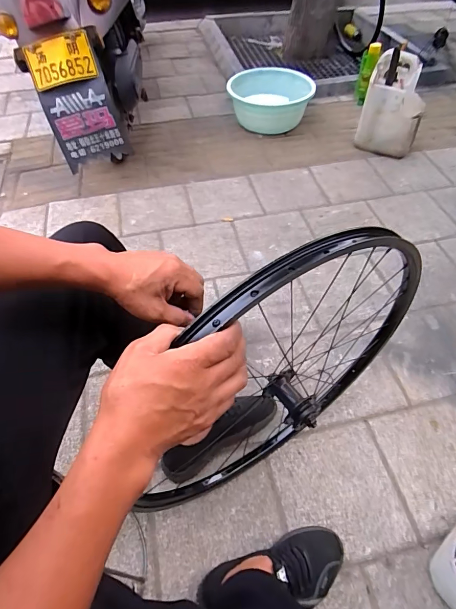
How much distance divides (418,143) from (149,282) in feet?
4.831

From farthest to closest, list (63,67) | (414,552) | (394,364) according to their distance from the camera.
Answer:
1. (63,67)
2. (394,364)
3. (414,552)

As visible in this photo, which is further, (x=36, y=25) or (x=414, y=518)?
(x=36, y=25)

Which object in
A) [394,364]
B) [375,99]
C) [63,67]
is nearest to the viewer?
[394,364]

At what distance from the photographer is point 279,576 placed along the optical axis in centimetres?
57.5

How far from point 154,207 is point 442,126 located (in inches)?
49.48

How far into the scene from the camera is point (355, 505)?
2.374 ft

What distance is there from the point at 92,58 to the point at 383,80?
3.121 feet

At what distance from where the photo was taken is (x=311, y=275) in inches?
42.45

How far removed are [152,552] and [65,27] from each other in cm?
128.9

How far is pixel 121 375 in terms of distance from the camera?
31.7 centimetres

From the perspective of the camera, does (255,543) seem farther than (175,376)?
Yes

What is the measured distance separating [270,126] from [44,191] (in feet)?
2.965

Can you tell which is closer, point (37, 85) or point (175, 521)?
point (175, 521)

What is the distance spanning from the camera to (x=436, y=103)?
5.403 feet

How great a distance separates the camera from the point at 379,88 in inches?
49.62

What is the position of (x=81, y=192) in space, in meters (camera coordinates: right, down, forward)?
(-0.531, -0.406, 1.313)

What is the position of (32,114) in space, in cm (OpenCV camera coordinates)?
(-85.6, -83.4, 159.5)

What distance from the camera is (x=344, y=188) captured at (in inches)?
55.04

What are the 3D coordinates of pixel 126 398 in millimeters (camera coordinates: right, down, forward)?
(-85, 79, 305)

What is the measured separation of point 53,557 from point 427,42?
246.6 cm

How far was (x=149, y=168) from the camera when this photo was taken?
1.386 meters

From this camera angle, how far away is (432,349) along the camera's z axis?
920mm
